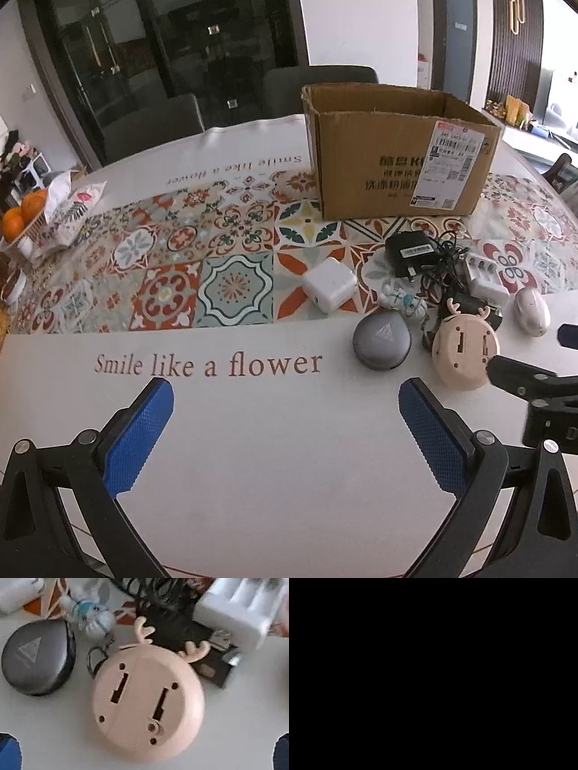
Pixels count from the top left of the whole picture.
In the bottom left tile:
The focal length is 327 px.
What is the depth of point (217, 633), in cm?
19.7
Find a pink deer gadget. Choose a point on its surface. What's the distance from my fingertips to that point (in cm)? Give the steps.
Where the fingertips would meet: at (148, 736), depth ≈ 12.9 cm
Pink deer gadget: at (148, 702), depth ≈ 18.2 cm
Ahead = object depth - fingertip depth = 18.2 - 12.9 = 5.3 cm
Right of the fingertips ≈ 0.0 cm
Down from the fingertips ≈ -0.5 cm
Straight-line distance = sqrt(ahead^2 + right^2 + down^2) = sqrt(5.3^2 + 0.0^2 + (-0.5)^2) = 5.3 cm
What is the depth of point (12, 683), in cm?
21.2
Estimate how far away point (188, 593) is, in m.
0.227
